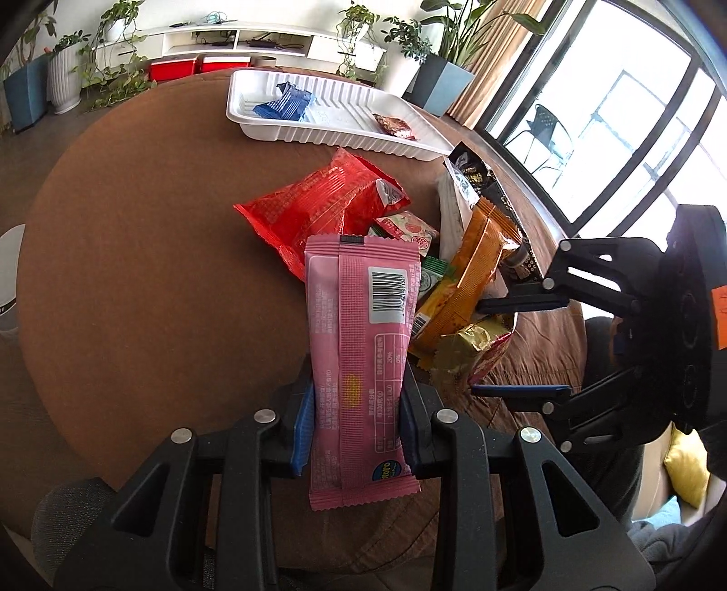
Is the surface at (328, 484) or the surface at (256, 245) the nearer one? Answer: surface at (328, 484)
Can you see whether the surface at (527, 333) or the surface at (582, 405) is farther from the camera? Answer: surface at (527, 333)
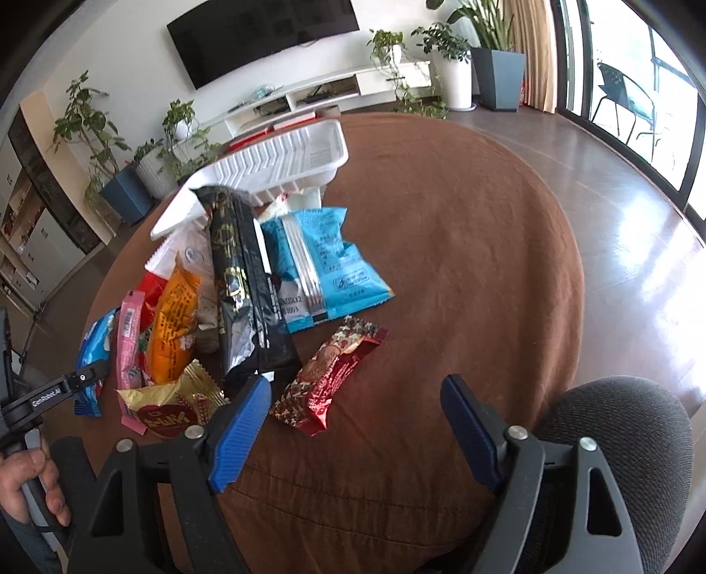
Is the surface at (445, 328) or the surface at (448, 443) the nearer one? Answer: surface at (448, 443)
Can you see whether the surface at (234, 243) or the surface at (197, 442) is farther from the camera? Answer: surface at (234, 243)
